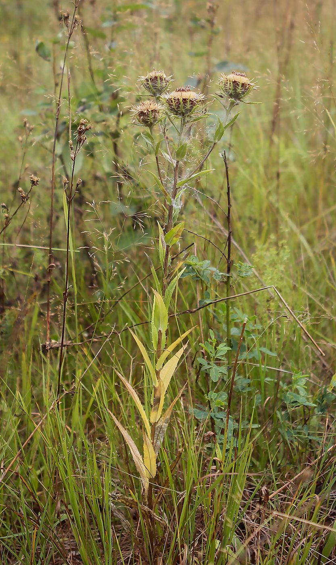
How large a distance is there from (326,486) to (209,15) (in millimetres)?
2708

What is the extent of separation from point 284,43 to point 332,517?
372cm

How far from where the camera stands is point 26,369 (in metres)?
1.50

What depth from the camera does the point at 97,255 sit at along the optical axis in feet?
6.81

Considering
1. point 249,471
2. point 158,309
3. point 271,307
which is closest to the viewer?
point 158,309

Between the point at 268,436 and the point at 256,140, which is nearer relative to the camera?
the point at 268,436

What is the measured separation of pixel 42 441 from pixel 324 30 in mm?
4956

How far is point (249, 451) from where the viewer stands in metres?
1.12

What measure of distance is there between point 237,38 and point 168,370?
10.7 ft

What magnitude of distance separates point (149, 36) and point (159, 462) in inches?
124

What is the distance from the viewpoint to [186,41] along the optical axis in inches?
180

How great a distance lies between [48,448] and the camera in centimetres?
112

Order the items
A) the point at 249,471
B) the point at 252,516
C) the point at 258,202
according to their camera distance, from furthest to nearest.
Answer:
the point at 258,202 → the point at 249,471 → the point at 252,516

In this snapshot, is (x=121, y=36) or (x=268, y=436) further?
(x=121, y=36)

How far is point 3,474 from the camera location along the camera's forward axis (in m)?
1.07

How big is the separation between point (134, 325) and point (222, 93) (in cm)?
69

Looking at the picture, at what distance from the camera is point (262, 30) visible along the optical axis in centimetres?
493

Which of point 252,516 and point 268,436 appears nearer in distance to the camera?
point 252,516

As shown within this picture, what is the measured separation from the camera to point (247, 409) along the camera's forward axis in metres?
1.38

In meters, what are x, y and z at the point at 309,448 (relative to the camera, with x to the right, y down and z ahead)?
(0.47, 0.54, 1.32)

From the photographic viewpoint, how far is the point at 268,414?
1.47 metres

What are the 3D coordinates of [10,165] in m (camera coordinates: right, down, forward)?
(-1.22, -0.91, 3.13)

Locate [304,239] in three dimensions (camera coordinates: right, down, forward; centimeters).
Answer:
(75, -23, 220)
